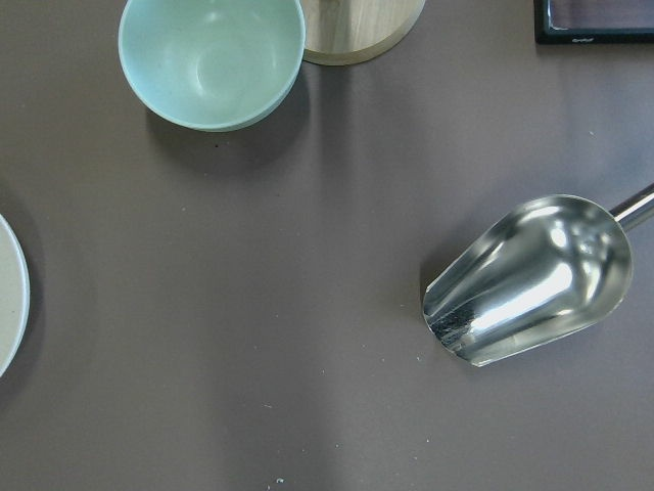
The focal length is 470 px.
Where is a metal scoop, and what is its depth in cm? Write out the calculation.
Location: (548, 271)
Edges: (424, 312), (627, 240)
Size in pixels = sqrt((627 - 424)**2 + (312 - 240)**2) = 215 px
Real size ~ 14.8 cm
Distance from the camera = focal length * real size / size in pixels = 470 * 14.8 / 215 = 32.4 cm
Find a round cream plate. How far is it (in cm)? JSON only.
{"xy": [14, 278], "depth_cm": 37.6}
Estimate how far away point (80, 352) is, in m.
0.384
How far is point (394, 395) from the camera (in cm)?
37.0
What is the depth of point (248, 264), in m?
0.382
